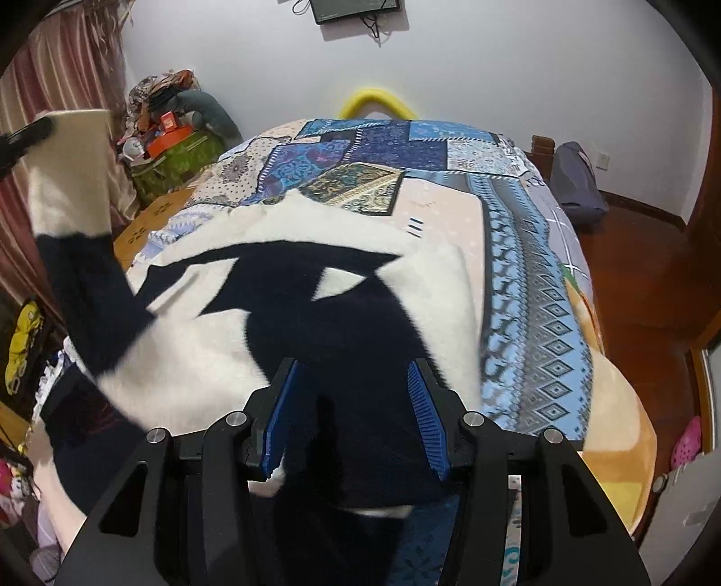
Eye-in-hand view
| camera-to-bed near x=532, y=252 distance | 19.9 centimeters |
| camera distance difference pixel x=217, y=107 vs pixel x=462, y=515 | 115.8 centimeters |
| depth at pixel x=341, y=94 | 113.4 centimeters |
